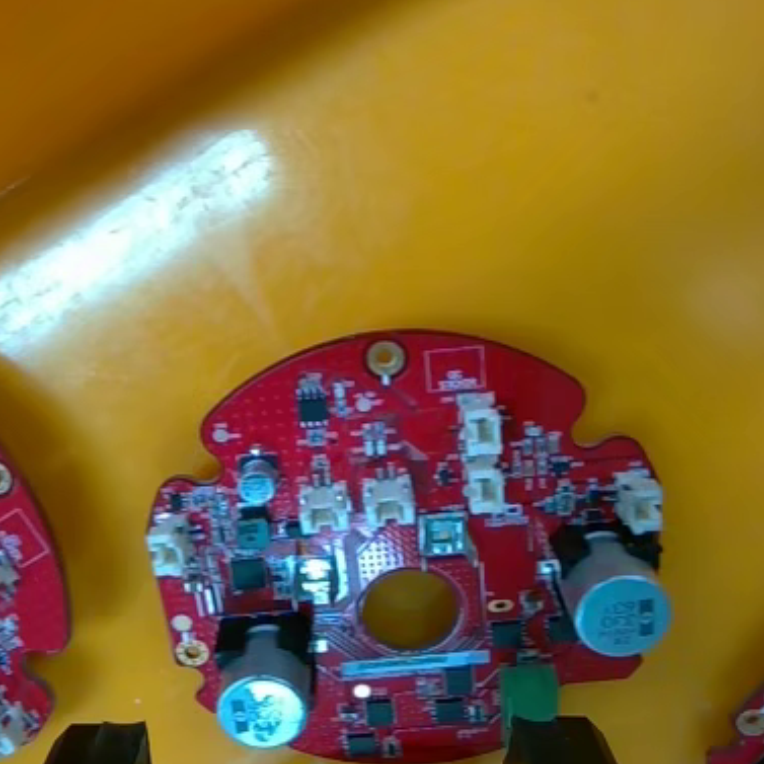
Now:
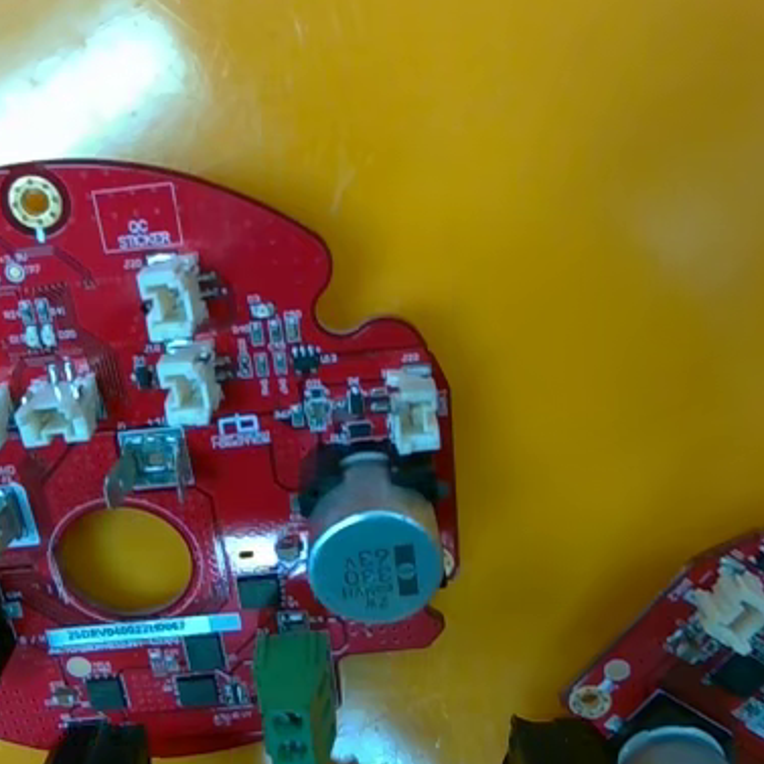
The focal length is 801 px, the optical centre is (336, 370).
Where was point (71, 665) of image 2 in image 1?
[357, 689]
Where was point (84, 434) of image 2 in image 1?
[410, 518]
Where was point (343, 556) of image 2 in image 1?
[602, 606]
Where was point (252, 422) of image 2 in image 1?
[516, 509]
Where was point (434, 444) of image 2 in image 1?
[659, 526]
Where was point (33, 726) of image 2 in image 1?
[319, 738]
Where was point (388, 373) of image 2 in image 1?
[618, 475]
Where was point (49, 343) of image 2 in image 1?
[380, 453]
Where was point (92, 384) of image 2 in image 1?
[408, 481]
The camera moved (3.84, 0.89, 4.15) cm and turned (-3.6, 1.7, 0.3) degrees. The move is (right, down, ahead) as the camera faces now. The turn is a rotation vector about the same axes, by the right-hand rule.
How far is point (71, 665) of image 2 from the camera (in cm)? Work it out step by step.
Same point in image 1: (357, 689)
Lens distortion: small
Corrected for the turn = (357, 689) rotated by (3.6, -1.7, -0.3) degrees = (335, 632)
Shift in x = 335 − 71 = 264 px
Pixels from centre = 335 − 336 = -1 px
Depth = (focal length × move right − pixels from centre × move ahead) / shift = (801 × 3.84 − (-1) × 4.15) / 264 = (3075.84 − (-4.15)) / 264 = 3079.99 / 264 = 11.7 cm
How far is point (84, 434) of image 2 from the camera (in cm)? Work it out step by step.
Same point in image 1: (410, 518)
Lens distortion: small
Corrected for the turn = (410, 518) rotated by (3.6, -1.7, -0.3) degrees = (386, 466)
Shift in x = 386 − 84 = 302 px
Pixels from centre = 386 − 336 = 50 px
Depth = (focal length × move right − pixels from centre × move ahead) / shift = (801 × 3.84 − 50 × 4.15) / 302 = (3075.84 − 207.5) / 302 = 2868.34 / 302 = 9.5 cm
